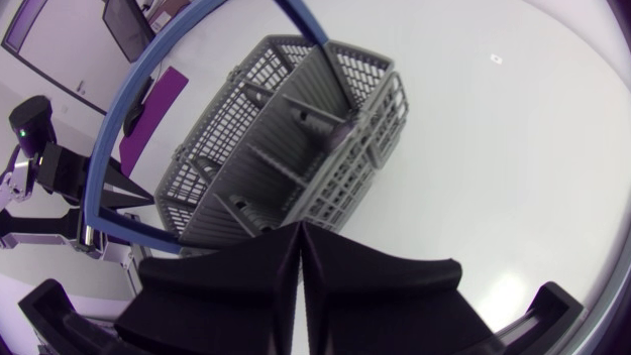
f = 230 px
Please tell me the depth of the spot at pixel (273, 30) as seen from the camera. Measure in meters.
~0.414 m

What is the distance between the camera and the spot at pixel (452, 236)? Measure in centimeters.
~19.4 cm

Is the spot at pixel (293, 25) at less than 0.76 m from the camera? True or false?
True

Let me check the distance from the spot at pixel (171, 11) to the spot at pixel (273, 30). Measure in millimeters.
~1826 mm

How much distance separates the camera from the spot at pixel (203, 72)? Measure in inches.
~18.6 in

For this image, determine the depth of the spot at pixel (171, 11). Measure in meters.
~1.295 m

